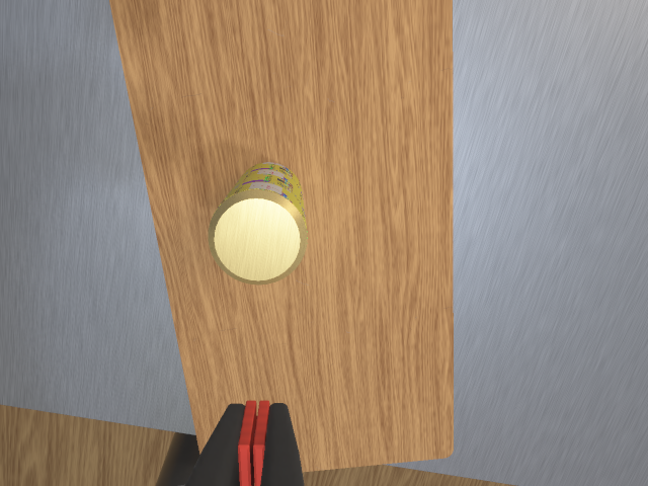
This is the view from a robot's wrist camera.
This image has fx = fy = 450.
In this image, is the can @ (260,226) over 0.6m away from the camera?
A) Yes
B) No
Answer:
B
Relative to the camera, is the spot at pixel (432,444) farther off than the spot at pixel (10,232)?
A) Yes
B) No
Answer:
A
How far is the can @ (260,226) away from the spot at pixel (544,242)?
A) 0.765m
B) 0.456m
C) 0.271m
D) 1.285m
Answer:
C
